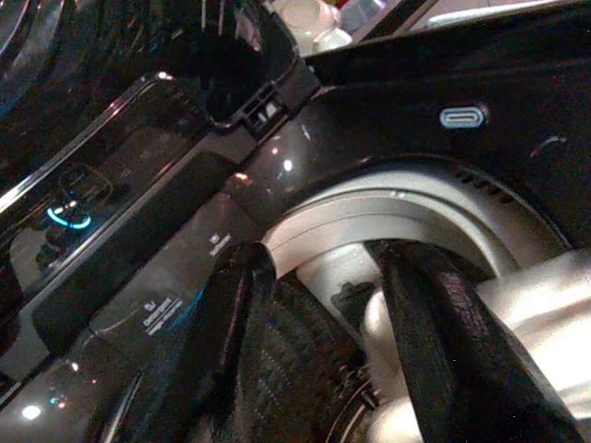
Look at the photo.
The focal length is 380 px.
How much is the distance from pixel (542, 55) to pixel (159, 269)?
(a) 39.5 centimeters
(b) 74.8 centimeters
(a) 39.5 centimeters
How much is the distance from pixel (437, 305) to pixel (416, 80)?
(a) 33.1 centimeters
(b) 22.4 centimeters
(a) 33.1 centimeters
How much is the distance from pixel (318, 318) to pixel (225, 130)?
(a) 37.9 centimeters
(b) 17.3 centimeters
(a) 37.9 centimeters
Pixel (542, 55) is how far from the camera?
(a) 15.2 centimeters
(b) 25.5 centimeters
(b) 25.5 centimeters
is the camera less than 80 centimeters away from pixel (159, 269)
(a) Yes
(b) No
(a) Yes
